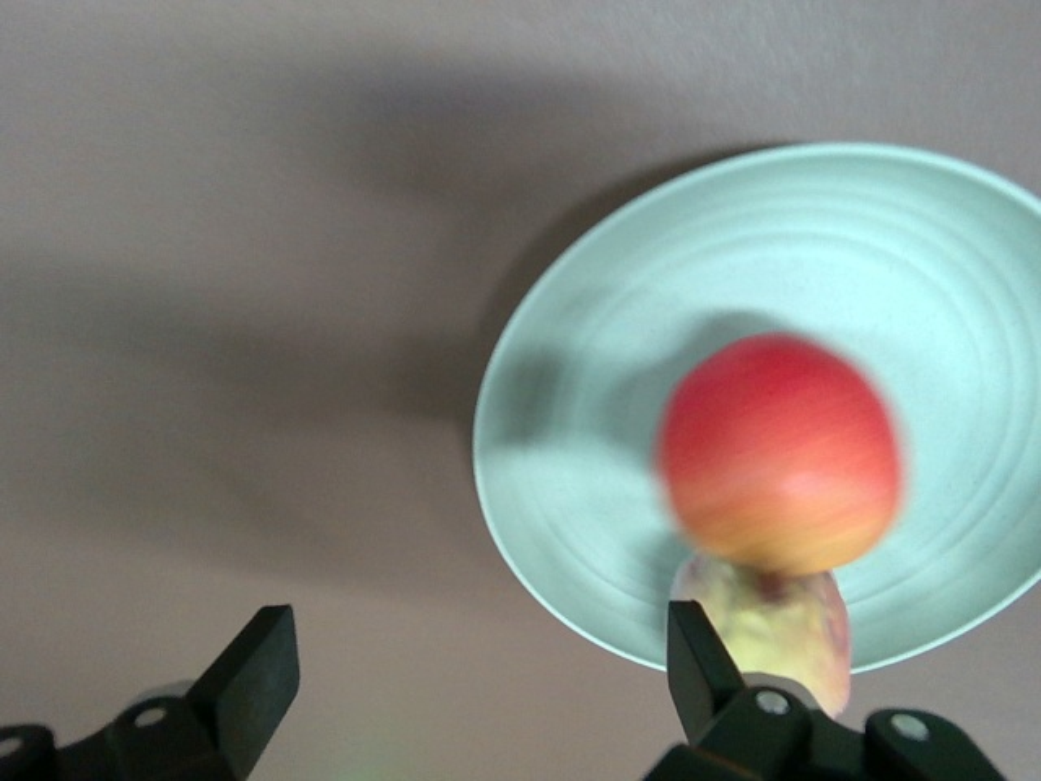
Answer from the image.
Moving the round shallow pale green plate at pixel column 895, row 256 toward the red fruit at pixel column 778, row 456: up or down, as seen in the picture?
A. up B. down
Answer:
B
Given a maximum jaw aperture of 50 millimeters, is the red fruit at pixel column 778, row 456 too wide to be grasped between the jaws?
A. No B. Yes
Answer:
B
